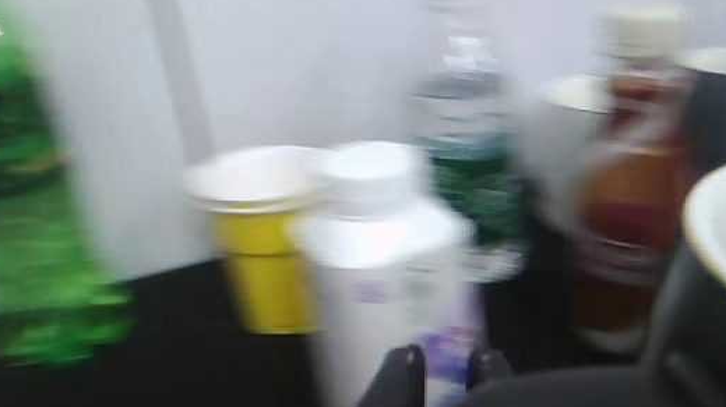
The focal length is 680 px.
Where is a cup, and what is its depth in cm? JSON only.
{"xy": [253, 191], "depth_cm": 34.2}
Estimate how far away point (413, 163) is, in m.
0.254
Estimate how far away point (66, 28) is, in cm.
35.5
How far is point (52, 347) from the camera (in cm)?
34.6
